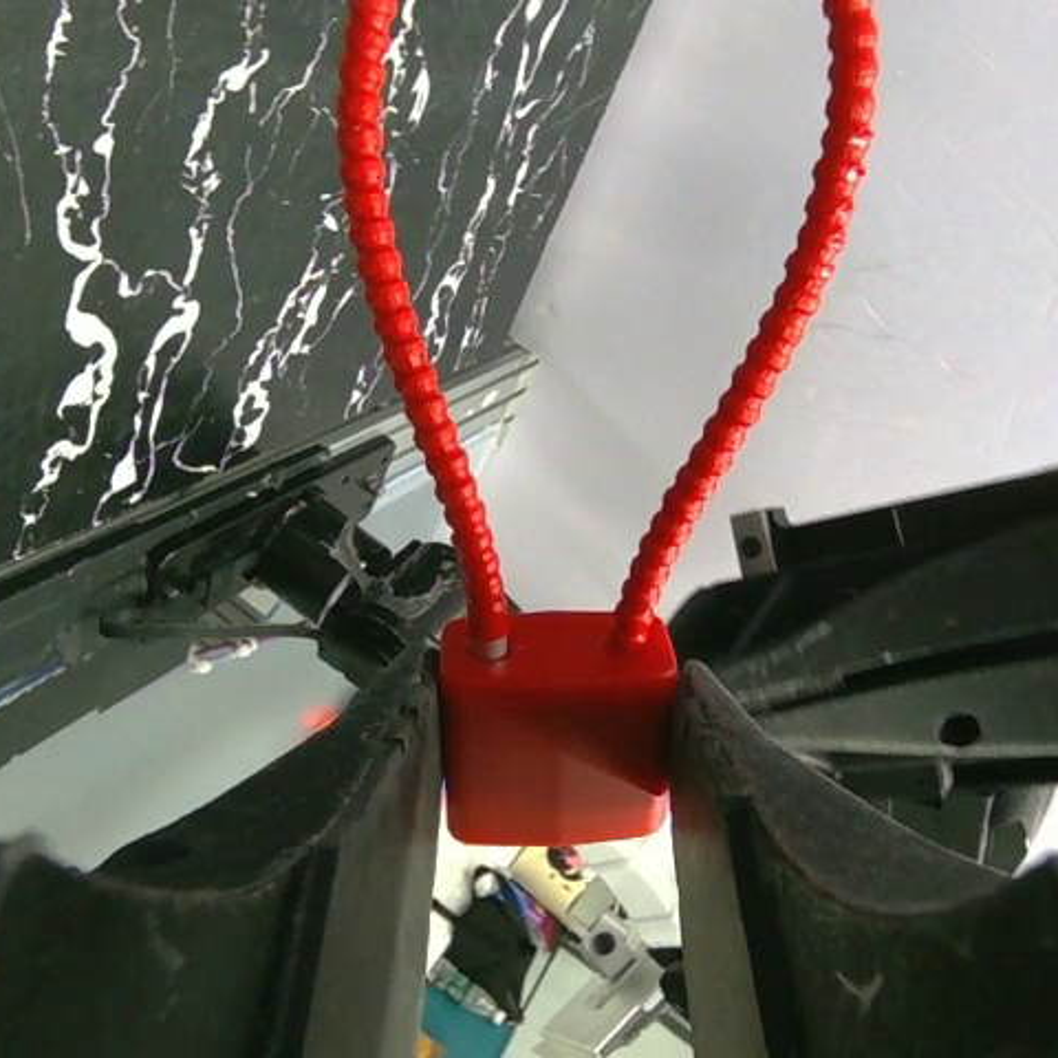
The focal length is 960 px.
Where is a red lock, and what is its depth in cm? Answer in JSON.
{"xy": [552, 715], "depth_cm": 12.9}
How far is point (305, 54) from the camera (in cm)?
35.3
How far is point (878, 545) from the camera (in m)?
0.235
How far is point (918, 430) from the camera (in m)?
0.656
